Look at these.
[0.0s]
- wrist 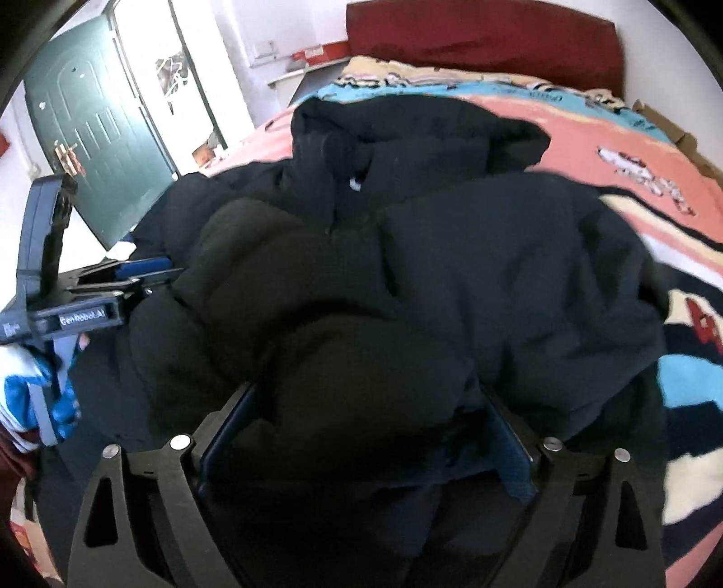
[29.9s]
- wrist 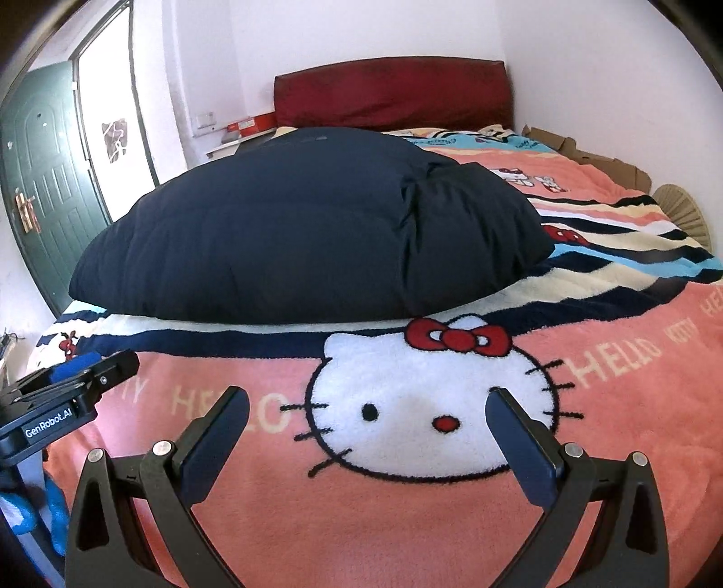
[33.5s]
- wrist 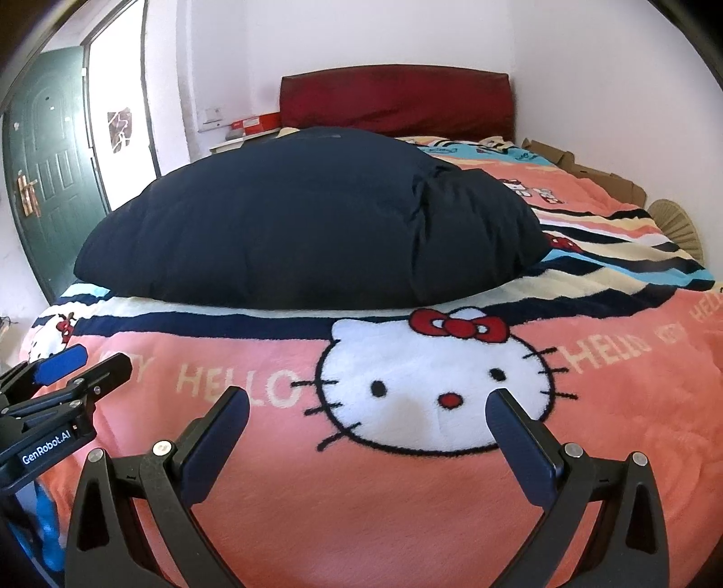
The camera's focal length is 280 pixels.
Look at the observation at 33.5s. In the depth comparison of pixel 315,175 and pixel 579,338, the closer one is pixel 579,338.
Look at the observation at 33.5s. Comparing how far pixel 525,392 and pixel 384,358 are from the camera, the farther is pixel 384,358.
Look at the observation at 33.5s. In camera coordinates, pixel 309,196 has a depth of 207 millimetres.
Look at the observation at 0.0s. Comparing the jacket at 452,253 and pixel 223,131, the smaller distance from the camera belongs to the jacket at 452,253.
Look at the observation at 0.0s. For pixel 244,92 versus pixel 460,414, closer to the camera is pixel 460,414.
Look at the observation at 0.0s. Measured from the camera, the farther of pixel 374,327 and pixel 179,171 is pixel 179,171.
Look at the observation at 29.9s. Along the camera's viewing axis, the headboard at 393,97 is 1280 millimetres out.
